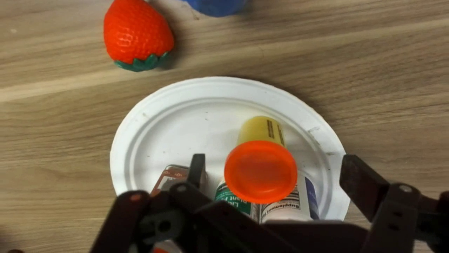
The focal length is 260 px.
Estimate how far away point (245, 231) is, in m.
0.083
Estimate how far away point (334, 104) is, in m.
0.205
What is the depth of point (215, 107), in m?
0.213
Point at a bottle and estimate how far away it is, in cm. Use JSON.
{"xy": [247, 207], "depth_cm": 20.4}
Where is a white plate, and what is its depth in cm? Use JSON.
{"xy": [184, 122], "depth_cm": 22.6}
